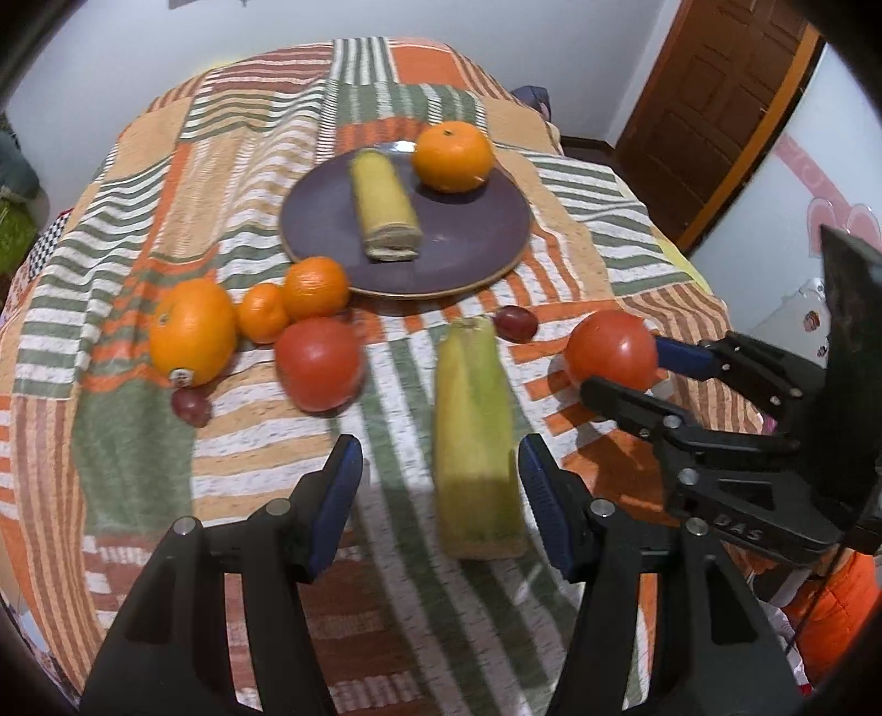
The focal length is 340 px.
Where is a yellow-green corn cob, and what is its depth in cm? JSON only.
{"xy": [479, 515], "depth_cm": 11.7}
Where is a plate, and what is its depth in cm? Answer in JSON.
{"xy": [476, 234], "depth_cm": 24.3}
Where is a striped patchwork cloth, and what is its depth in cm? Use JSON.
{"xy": [412, 630], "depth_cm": 10.5}
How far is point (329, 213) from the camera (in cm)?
22.8
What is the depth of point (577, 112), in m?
1.473
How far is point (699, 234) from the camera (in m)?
0.936
